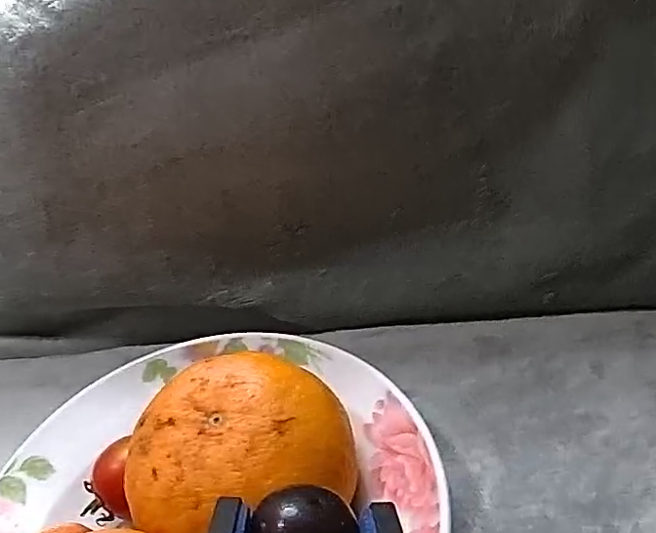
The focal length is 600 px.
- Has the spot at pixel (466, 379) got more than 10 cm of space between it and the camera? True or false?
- true
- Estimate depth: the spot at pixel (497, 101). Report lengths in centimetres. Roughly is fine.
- 20 cm
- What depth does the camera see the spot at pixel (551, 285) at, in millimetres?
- 237 mm
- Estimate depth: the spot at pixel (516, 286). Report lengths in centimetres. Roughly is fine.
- 24 cm
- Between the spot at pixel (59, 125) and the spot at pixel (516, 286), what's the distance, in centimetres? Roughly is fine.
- 20 cm
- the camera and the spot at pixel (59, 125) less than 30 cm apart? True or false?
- true
